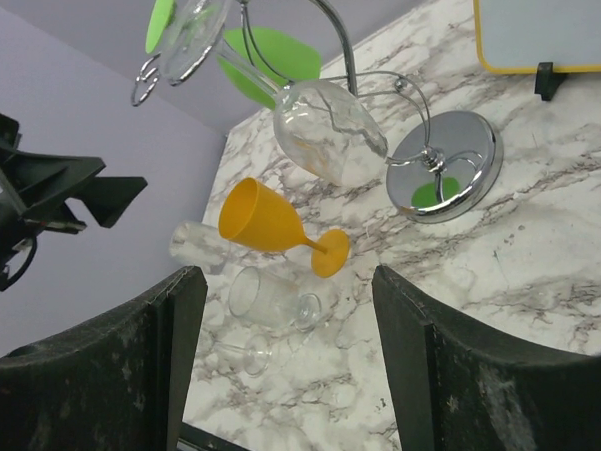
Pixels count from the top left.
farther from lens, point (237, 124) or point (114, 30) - point (237, 124)
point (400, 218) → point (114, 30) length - 75.4 cm
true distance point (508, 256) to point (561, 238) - 4.8 cm
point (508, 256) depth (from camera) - 38.2 cm
